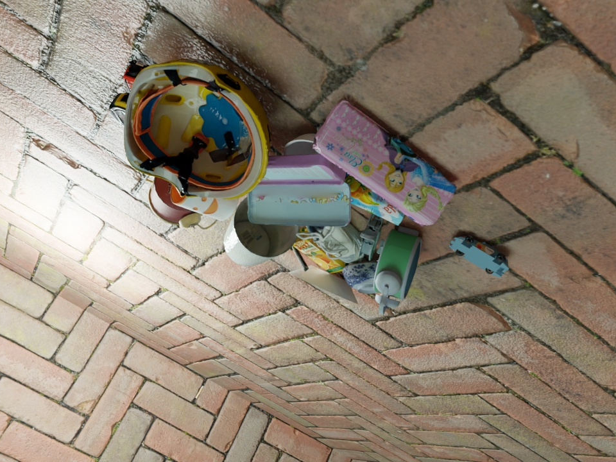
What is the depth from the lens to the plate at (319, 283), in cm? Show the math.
Edge pixels: (293, 270), (357, 302)
Real span across the view ≈ 16.2 cm
Apparent span = √((357 - 293)² + (302 - 270)²) = 72 px
Focal length ≈ 590 px
Distance from the camera = focal length × real span / apparent span = 590 × 16.2 / 72 = 132.8 cm
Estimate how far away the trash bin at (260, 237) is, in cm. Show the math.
Edge pixels: (232, 217), (291, 248)
Real span across the view ≈ 13.8 cm
Apparent span = √((291 - 232)² + (248 - 217)²) = 67 px
Distance from the camera = focal length × real span / apparent span = 590 × 13.8 / 67 = 121.5 cm
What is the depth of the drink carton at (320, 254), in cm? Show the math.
Edge pixels: (297, 233), (339, 272)
Real span across the view ≈ 12.2 cm
Apparent span = √((339 - 297)² + (272 - 233)²) = 57 px
Distance from the camera = focal length × real span / apparent span = 590 × 12.2 / 57 = 126.3 cm
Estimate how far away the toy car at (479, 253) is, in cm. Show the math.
Edge pixels: (454, 237), (507, 270)
Real span across the view ≈ 11.1 cm
Apparent span = √((507 - 454)² + (270 - 237)²) = 62 px
Distance from the camera = focal length × real span / apparent span = 590 × 11.1 / 62 = 105.6 cm
